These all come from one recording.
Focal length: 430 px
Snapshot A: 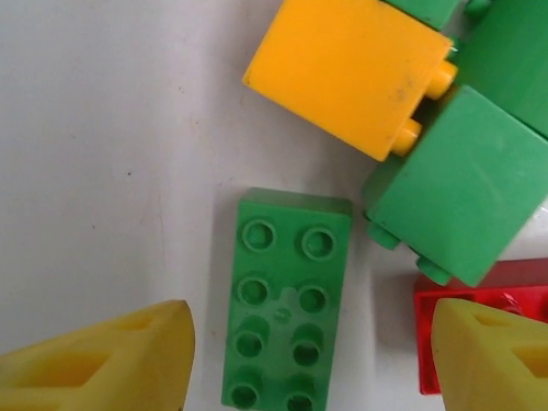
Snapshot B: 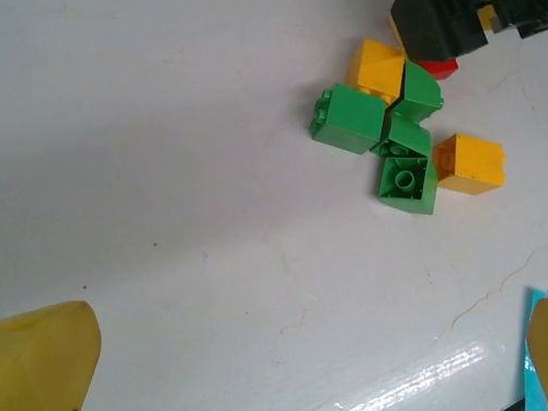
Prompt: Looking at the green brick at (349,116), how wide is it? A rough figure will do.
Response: about 5 centimeters

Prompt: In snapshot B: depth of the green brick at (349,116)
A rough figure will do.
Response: about 28 centimeters

